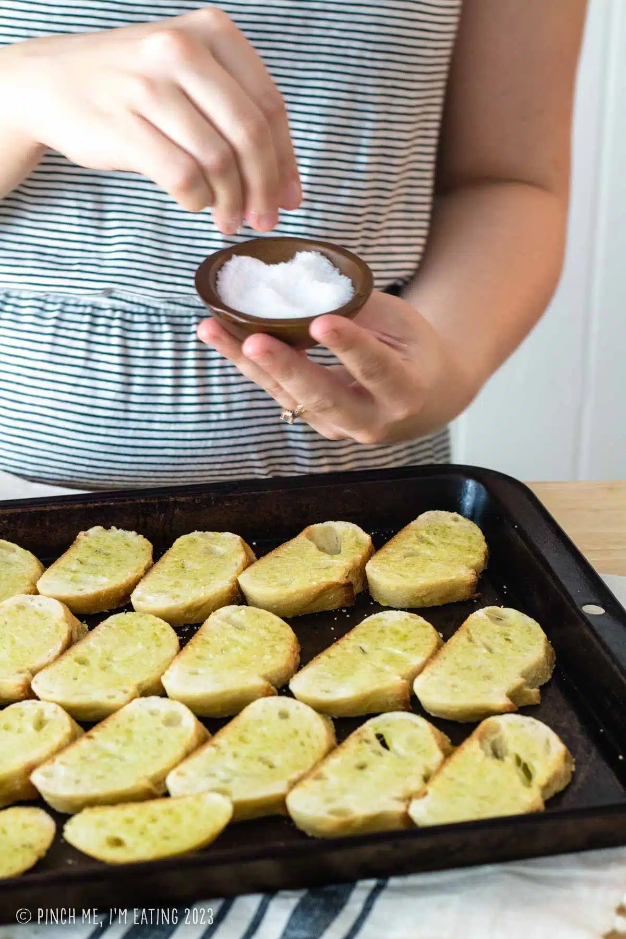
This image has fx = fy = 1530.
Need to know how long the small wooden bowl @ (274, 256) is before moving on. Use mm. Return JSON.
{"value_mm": 86}
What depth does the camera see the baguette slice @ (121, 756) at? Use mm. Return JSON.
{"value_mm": 694}
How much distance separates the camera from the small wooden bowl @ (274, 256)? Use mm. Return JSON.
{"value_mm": 797}
